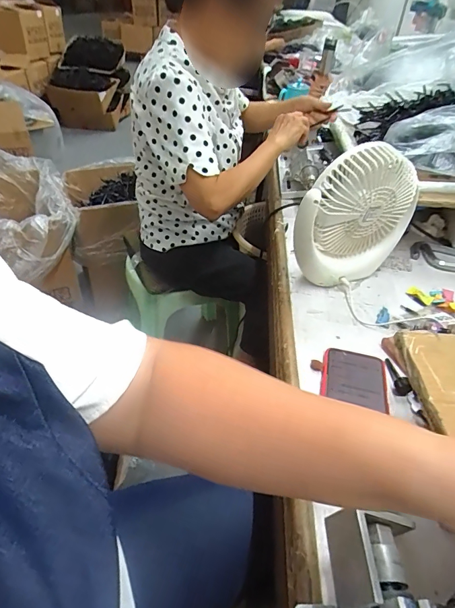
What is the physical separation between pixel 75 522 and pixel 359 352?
1.337ft

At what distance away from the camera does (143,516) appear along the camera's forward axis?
447mm

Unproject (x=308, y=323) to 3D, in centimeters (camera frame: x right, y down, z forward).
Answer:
(12.0, 2.9, 57.2)

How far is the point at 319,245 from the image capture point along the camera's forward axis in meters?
0.596

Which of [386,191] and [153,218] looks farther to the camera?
[153,218]

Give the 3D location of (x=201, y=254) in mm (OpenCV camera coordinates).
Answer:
(-63, -121, 944)

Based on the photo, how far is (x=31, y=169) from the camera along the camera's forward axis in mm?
1509

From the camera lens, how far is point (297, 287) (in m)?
0.631

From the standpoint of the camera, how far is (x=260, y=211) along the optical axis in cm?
121.5

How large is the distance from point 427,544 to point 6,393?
37.6 centimetres

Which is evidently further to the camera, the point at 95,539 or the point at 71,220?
the point at 71,220

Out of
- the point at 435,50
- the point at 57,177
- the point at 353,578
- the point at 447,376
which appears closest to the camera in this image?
the point at 353,578

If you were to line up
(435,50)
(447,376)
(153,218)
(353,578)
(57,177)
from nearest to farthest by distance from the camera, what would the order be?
(353,578) < (447,376) < (153,218) < (435,50) < (57,177)

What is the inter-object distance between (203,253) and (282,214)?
0.229 meters

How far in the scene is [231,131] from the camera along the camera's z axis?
2.917 ft

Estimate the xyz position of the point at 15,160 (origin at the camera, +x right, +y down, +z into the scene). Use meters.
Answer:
(-0.820, -0.556, 1.498)

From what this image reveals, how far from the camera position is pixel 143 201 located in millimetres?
934

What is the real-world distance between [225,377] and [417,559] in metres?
0.250

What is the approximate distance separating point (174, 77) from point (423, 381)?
646mm

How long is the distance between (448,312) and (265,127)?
70.7 cm

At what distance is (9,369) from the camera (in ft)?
0.685

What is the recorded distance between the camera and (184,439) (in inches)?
10.58

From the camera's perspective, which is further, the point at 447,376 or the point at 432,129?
the point at 432,129
